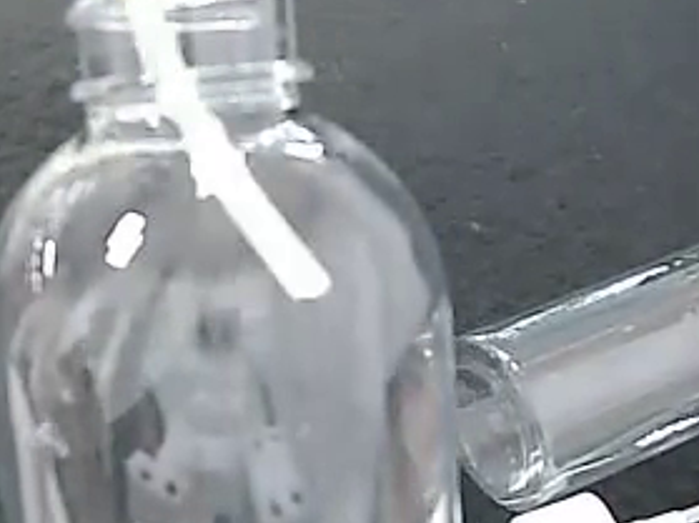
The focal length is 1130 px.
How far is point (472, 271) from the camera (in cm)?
31.8
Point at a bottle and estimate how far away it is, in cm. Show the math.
Position in the image: (637, 364)
Opposite edges: (631, 271), (696, 436)
Size in pixels = √((696 − 631)² + (436 − 271)²) = 177 px
True size ≈ 4.2 cm
Depth = focal length × true size ÷ size in pixels = 1130 × 4.2 ÷ 177 = 26.8 cm
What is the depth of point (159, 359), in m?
0.128
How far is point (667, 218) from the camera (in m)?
0.331
